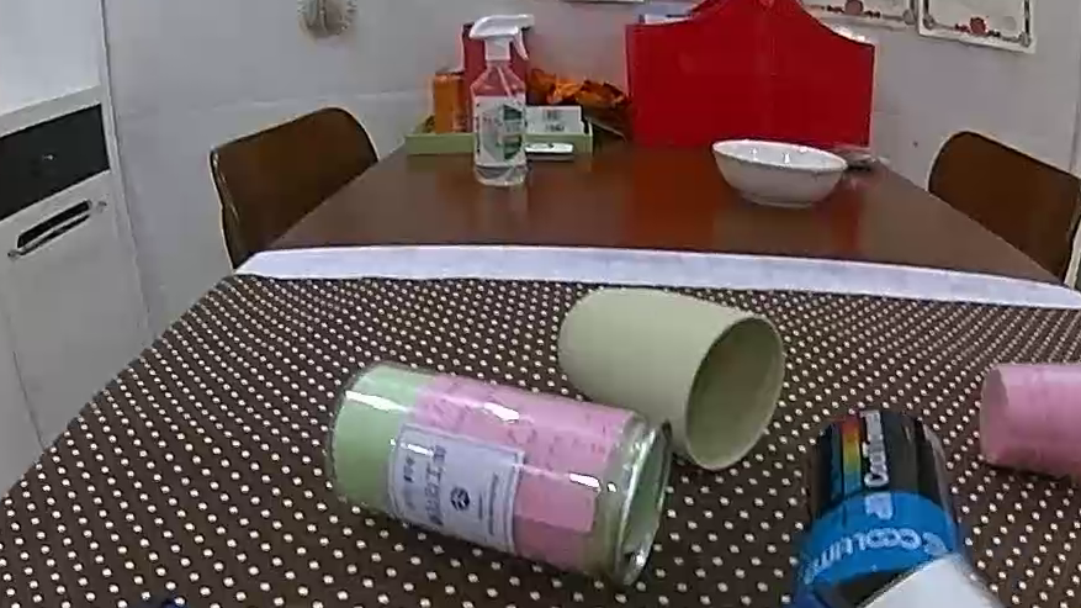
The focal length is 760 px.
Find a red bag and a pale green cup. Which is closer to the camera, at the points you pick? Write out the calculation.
Red bag: at (748, 67), depth ≈ 110.0 cm
Pale green cup: at (672, 357), depth ≈ 34.7 cm
Comparison: 34.7 < 110.0
Answer: pale green cup
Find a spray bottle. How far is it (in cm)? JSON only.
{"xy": [499, 104], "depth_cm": 89.2}
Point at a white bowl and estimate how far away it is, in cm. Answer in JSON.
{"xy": [779, 169], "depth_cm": 79.7}
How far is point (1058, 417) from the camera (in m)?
0.314
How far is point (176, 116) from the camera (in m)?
1.455
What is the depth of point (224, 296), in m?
0.602
